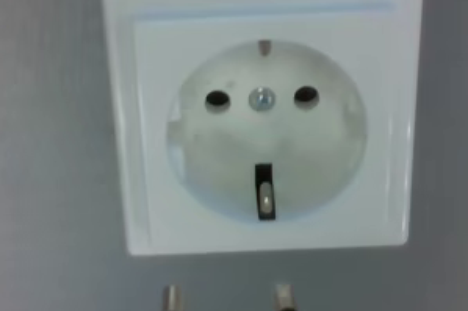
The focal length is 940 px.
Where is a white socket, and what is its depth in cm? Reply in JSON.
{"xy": [263, 49], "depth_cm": 18.2}
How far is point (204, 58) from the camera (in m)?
0.178
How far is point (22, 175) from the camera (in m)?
0.249
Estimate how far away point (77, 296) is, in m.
0.266
